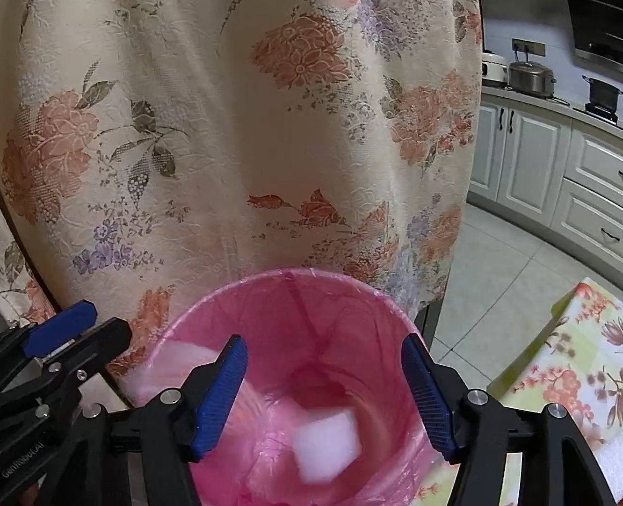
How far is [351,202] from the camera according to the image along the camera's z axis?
0.28 metres

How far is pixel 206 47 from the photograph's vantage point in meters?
0.18

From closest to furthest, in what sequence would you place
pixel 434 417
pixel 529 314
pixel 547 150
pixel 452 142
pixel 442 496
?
1. pixel 434 417
2. pixel 442 496
3. pixel 452 142
4. pixel 529 314
5. pixel 547 150

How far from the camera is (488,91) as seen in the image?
1.19 m

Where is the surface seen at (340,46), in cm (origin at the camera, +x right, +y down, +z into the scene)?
(2.2, -17.5, 19.7)

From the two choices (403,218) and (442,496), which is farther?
(403,218)

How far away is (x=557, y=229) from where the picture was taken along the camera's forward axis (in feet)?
3.78

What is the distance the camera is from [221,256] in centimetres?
28.7

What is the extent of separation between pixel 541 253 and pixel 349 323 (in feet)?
4.95

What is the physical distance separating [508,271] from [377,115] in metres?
1.26

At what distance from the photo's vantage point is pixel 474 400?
2.66 inches

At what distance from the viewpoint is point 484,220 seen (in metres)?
1.51

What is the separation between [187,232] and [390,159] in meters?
0.23

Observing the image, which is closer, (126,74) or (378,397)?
(126,74)

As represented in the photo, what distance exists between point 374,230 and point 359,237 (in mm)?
21

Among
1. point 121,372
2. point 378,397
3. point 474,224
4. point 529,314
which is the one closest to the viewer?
point 121,372

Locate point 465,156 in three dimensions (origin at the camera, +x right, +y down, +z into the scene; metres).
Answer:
(0.255, -0.166, 0.417)

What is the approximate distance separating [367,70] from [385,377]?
30.9 cm

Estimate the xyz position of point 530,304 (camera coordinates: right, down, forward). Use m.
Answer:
(0.946, 0.209, 0.970)

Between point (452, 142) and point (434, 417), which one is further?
point (452, 142)

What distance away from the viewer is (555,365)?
8.32 inches

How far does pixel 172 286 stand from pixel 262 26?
0.827 ft

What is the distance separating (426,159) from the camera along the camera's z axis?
14.49 inches
